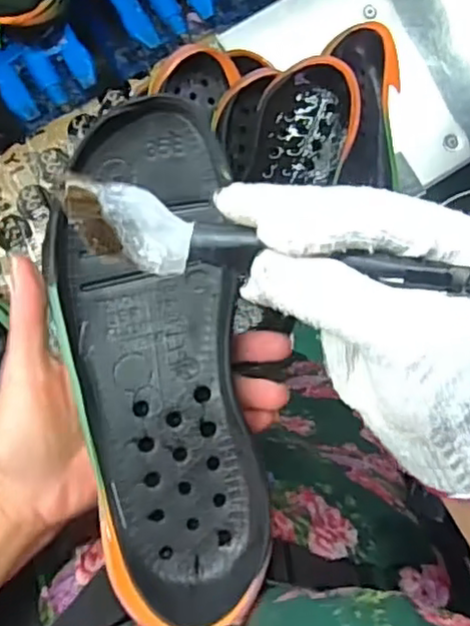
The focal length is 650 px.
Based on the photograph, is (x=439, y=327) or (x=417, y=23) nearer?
(x=439, y=327)

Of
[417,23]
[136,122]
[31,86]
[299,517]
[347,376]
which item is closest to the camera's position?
[347,376]

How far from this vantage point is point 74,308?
13.24 inches

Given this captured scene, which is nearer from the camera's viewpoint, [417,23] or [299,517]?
[299,517]

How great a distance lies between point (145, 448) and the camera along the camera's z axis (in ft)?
1.107

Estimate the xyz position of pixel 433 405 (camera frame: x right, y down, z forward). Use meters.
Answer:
(0.076, 0.034, 0.252)

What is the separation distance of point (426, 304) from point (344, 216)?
47 millimetres

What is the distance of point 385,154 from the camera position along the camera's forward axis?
0.575 m

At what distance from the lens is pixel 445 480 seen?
0.941ft

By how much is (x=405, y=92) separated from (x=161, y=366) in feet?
3.048

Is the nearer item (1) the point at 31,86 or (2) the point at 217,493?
(2) the point at 217,493

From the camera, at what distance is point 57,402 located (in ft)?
1.132

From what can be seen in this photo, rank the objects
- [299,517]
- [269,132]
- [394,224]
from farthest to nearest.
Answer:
1. [269,132]
2. [299,517]
3. [394,224]

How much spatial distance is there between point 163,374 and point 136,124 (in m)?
0.127

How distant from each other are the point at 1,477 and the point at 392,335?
212 mm

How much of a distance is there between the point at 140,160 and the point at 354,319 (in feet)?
0.506

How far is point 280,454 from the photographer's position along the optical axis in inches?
18.07

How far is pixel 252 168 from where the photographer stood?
48.9cm

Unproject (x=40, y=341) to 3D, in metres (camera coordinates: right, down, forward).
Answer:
(-0.096, 0.012, 0.338)

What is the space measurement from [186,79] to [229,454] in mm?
335

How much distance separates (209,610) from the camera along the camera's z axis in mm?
320

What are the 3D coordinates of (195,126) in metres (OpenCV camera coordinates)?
(-0.020, -0.096, 0.325)

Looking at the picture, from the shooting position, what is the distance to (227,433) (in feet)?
1.108
